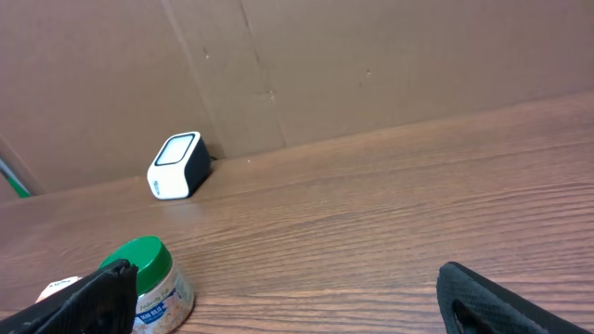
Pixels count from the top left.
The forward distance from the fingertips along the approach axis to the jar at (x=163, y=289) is 0.141 meters.
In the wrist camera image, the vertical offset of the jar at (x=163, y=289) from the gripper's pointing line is 0.157 meters down.
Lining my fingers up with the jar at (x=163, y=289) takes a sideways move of 0.127 meters to the left.
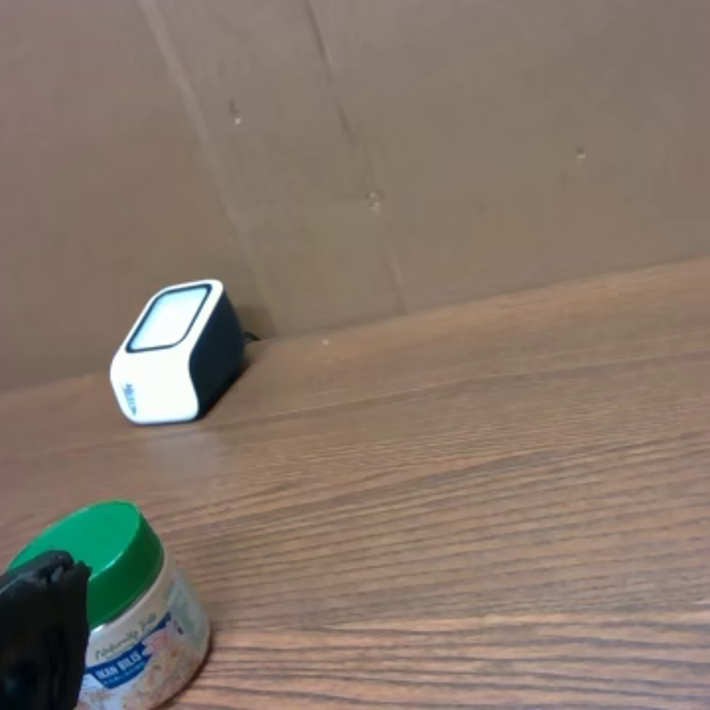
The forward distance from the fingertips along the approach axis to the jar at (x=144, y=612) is 0.141 meters.
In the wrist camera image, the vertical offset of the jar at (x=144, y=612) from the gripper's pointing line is 0.156 meters down.
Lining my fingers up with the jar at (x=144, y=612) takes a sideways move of 0.127 meters to the left.
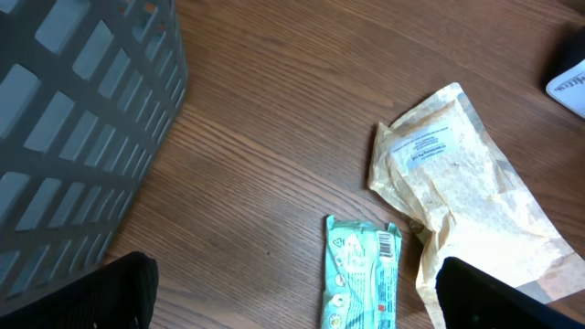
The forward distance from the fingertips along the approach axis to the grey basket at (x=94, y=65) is 0.074 meters.
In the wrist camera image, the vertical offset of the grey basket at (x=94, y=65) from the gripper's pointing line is 0.054 meters up.
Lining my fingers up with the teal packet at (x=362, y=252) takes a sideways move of 0.069 meters to the right.
